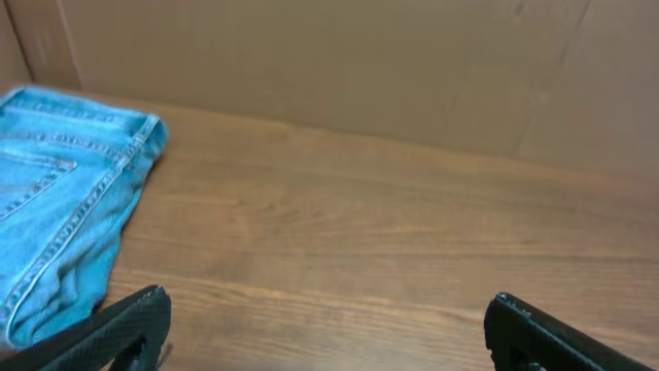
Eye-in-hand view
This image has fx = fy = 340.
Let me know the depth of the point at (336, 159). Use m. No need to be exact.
0.52
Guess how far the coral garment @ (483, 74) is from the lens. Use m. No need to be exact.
Not in this picture
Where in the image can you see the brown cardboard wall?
(359, 62)
